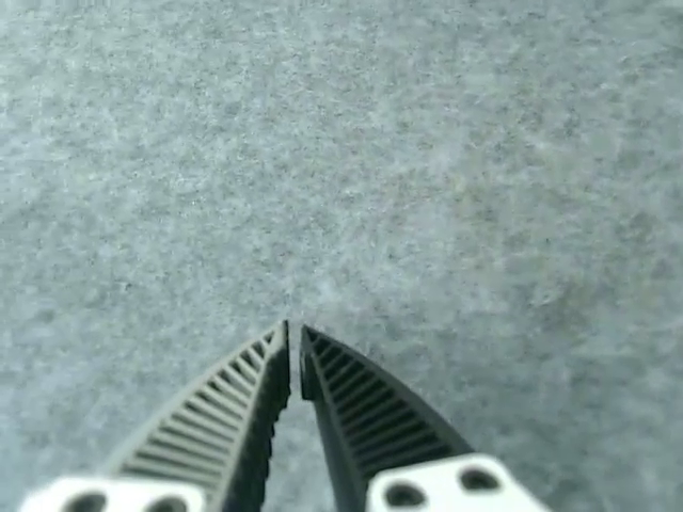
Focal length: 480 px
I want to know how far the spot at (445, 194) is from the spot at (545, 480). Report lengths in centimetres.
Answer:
11.0 cm.
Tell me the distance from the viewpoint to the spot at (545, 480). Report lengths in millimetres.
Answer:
159 mm.
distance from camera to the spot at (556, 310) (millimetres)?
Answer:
179 mm.
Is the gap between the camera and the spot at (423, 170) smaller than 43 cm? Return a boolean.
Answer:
True
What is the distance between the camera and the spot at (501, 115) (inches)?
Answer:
8.3 in.
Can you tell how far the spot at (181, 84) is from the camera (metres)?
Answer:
0.229 m.
